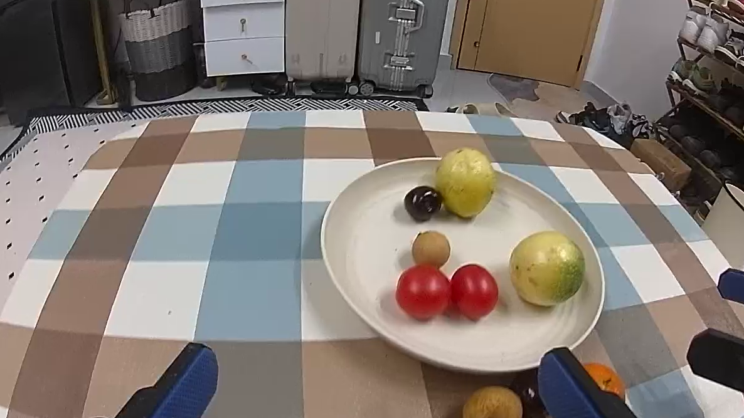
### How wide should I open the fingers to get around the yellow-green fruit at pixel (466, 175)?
~52 mm

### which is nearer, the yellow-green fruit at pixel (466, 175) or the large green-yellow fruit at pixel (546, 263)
the large green-yellow fruit

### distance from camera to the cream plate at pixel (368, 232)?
~326 mm

